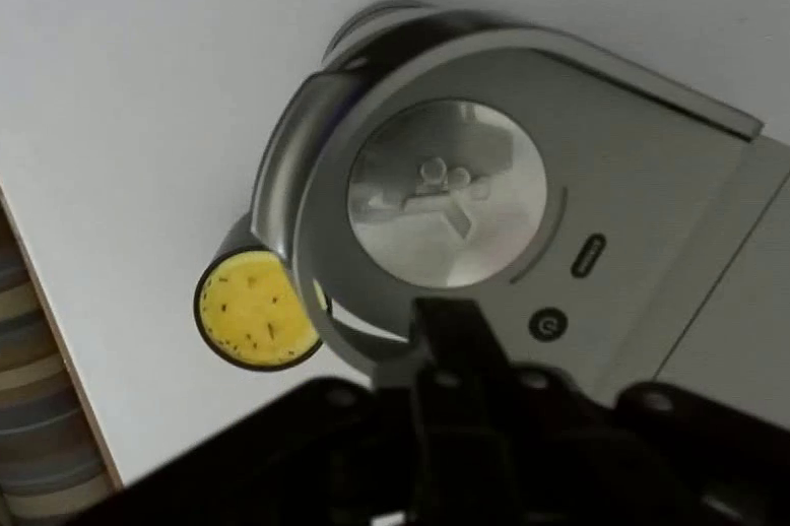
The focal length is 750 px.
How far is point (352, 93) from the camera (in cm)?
18.9
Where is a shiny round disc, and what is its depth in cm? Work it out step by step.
Location: (451, 177)
Edge pixels: (385, 271), (508, 117)
Apparent span = √((508 - 385)² + (271 - 117)²) = 197 px
Physical span ≈ 5.9 cm
Depth = focal length · physical span / apparent span = 750 · 5.9 / 197 = 22.5 cm
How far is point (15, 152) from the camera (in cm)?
55.6
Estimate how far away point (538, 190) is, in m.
0.226
